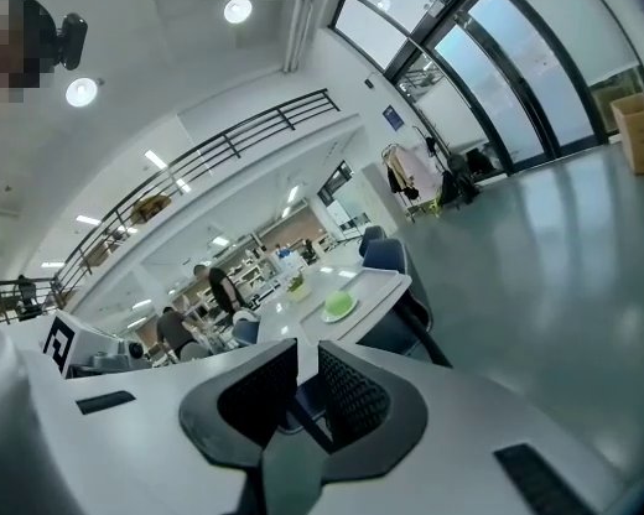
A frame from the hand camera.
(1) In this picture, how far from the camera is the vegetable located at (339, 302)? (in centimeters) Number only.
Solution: 62.7
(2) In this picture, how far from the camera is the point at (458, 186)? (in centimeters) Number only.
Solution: 255.9
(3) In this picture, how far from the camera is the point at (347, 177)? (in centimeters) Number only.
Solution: 556.0
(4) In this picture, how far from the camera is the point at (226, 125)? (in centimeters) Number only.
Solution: 305.4
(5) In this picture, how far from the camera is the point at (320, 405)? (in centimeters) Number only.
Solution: 69.4
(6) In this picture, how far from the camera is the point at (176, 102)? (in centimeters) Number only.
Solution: 252.0
